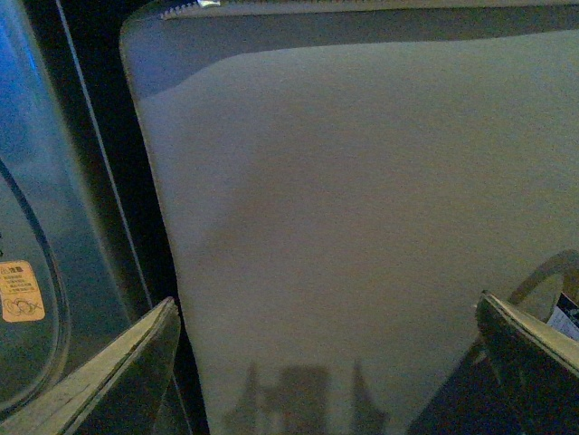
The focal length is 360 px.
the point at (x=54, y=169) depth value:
232 mm
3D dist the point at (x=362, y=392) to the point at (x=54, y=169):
320 mm
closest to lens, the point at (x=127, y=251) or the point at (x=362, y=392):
the point at (x=127, y=251)
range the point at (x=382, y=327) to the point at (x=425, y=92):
189 mm
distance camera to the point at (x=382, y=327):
304 mm
